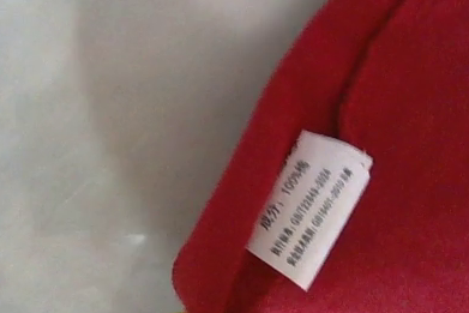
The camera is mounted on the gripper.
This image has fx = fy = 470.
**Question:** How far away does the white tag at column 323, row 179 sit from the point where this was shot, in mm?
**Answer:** 95 mm.

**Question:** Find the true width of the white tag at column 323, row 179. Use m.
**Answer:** 0.016 m.

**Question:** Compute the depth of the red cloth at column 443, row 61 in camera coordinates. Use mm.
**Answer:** 99 mm.

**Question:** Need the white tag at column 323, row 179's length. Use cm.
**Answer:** 2.9 cm.

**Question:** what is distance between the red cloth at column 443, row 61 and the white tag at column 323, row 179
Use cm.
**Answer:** 3.7 cm.

